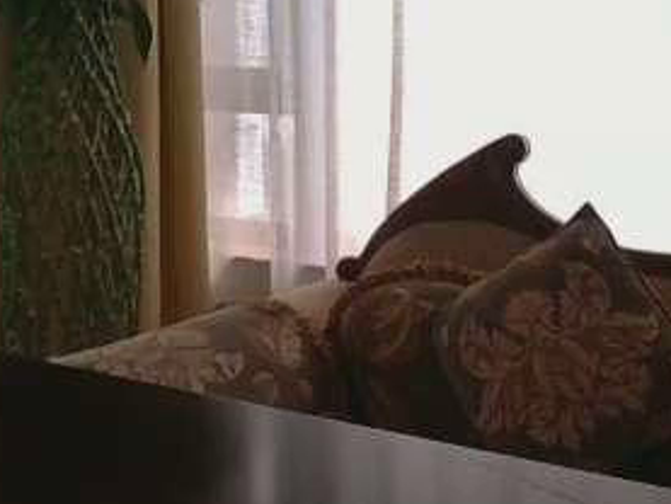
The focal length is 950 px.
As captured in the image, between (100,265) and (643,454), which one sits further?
(100,265)

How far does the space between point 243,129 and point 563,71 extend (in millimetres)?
963

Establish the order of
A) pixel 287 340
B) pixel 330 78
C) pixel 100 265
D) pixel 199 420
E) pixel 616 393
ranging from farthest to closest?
pixel 330 78 → pixel 100 265 → pixel 287 340 → pixel 616 393 → pixel 199 420

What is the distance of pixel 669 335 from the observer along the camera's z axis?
1266 mm

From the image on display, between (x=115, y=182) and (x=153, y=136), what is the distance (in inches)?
22.67

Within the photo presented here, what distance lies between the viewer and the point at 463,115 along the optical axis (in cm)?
234.9

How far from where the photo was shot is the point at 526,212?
5.480 feet

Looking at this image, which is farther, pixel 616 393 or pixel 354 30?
pixel 354 30

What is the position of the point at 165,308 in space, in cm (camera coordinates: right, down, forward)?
(-47.1, 16.5, 274.8)

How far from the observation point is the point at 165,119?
2679mm

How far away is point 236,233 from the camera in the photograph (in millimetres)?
2814

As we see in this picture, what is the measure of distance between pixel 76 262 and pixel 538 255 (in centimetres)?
108.6

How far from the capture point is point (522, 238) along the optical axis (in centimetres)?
165.2

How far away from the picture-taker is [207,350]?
1426 mm

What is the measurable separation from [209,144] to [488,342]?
1.591 metres

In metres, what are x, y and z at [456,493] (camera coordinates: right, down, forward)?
(0.052, 0.104, 0.398)

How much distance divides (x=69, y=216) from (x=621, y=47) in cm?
126.0

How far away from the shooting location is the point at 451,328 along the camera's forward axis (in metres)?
1.380

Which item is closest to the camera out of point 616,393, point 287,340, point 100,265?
point 616,393

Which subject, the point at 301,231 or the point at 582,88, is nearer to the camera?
the point at 582,88

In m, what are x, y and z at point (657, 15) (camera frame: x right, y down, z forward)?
(0.715, -0.525, 2.084)

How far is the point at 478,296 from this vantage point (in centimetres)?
139.3

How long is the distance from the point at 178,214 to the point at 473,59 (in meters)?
0.929
